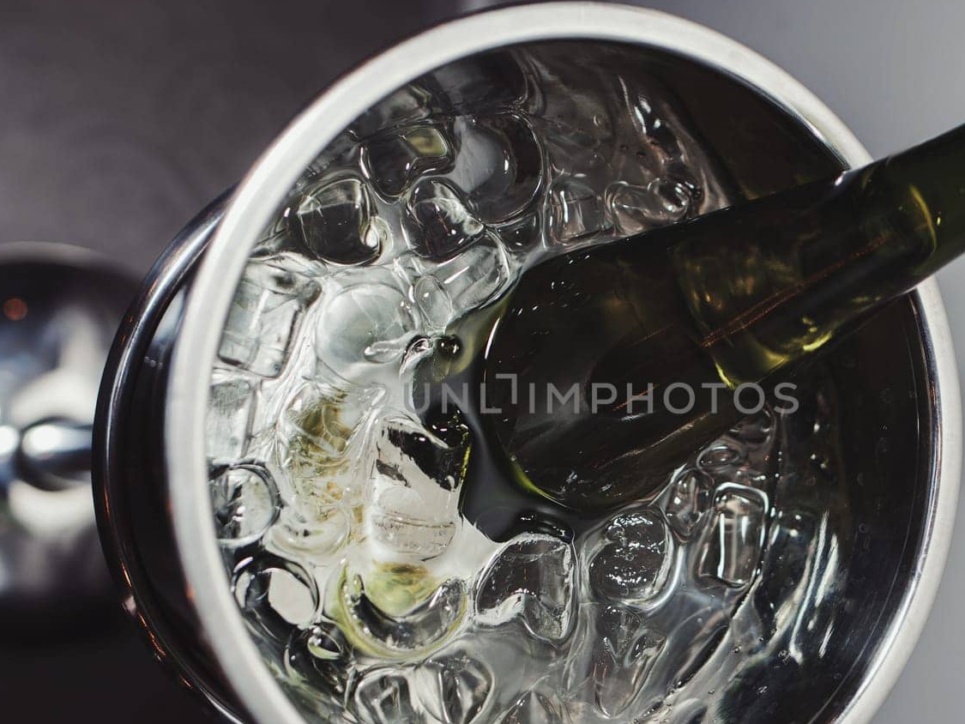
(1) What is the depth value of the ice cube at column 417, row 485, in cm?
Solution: Roughly 45.5 cm.
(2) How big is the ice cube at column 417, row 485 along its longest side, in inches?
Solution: About 1.4 in.
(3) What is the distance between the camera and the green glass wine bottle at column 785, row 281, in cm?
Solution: Around 42.4 cm.
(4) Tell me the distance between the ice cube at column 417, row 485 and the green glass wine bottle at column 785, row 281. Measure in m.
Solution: Around 0.113 m.
